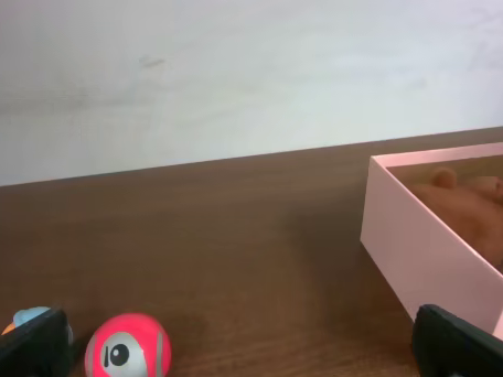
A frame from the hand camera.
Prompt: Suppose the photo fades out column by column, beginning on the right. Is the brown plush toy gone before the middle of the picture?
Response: yes

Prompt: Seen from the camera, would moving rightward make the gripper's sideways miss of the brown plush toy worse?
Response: no

